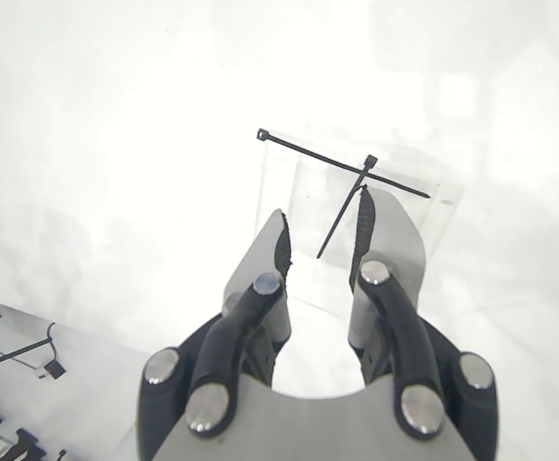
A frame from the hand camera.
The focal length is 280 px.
**What's the range from the camera to point (502, 310) in centimeters? Roughly is fine. Digits only.**
15

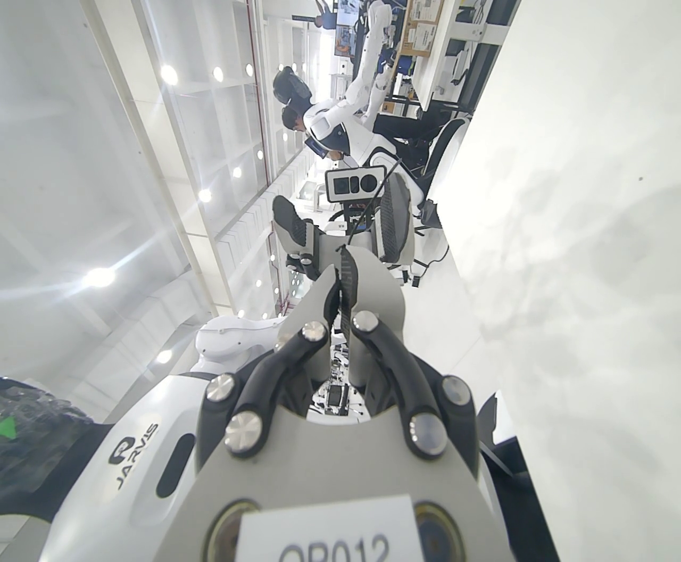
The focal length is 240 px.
**What's the range from the camera to point (156, 143) in centimeters? Roughly is fine. Digits only.**
278

